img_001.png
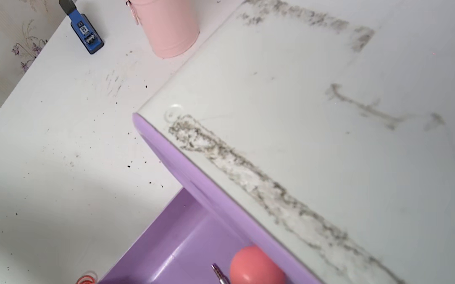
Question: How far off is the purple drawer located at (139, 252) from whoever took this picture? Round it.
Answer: Roughly 24 centimetres

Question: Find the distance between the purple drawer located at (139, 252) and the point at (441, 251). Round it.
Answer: Roughly 21 centimetres

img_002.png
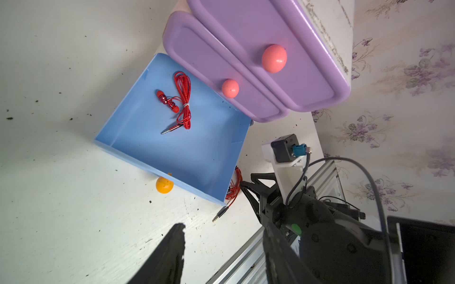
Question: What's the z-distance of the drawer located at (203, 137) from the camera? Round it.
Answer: Roughly 32 centimetres

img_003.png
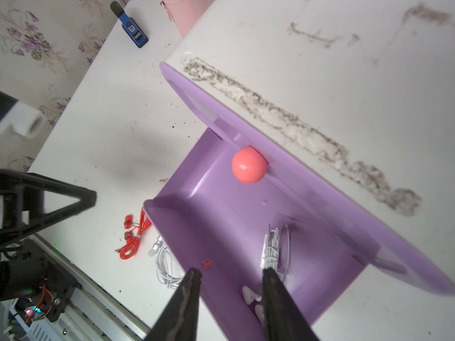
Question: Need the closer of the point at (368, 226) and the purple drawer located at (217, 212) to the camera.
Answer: The point at (368, 226)

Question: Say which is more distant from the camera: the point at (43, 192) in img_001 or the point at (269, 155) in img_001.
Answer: The point at (43, 192) in img_001

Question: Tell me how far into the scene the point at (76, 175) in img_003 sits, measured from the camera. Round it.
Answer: Roughly 46 centimetres

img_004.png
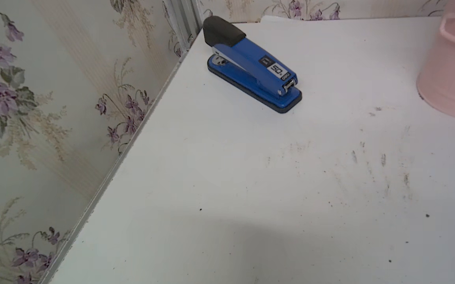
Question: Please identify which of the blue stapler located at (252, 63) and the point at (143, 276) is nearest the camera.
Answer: The point at (143, 276)

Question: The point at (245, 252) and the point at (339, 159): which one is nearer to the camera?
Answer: The point at (245, 252)

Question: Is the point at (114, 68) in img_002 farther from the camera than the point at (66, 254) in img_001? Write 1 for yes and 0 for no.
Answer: 0

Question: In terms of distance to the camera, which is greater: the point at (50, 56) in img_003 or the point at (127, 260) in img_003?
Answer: The point at (50, 56) in img_003

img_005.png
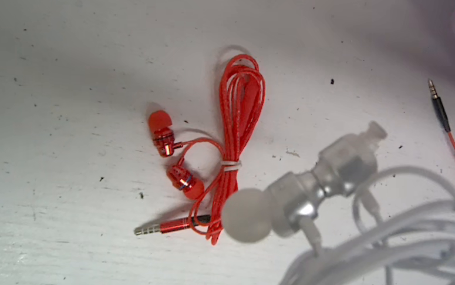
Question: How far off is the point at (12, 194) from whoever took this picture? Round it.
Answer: Roughly 21 centimetres

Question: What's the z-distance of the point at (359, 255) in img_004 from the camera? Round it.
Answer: Roughly 19 centimetres

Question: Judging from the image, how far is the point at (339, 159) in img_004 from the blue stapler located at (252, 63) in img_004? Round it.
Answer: Roughly 13 centimetres

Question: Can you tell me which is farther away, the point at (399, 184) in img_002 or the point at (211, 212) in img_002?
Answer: The point at (399, 184) in img_002

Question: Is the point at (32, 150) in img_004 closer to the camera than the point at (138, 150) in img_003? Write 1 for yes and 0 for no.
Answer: 1

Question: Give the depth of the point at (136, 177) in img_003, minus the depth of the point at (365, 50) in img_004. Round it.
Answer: 6 centimetres

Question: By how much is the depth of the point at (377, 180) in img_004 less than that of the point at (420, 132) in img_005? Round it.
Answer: 6 centimetres

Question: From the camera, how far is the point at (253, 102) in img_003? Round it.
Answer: Roughly 10 centimetres

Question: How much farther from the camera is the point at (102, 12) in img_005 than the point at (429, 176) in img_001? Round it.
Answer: 11 centimetres

